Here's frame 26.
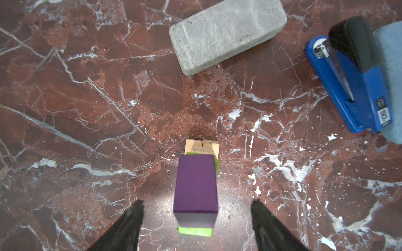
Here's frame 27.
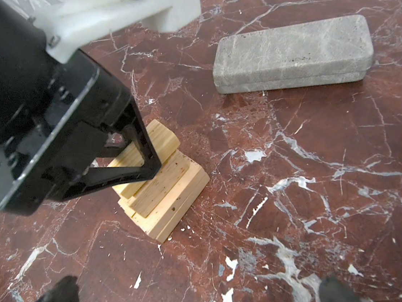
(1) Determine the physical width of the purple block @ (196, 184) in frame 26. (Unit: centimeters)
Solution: 2.9
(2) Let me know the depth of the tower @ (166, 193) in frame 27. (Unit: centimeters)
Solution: 22.4
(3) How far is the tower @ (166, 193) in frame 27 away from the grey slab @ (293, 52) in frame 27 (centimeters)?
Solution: 19.2
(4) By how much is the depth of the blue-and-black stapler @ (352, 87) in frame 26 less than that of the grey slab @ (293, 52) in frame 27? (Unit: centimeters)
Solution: 6.6
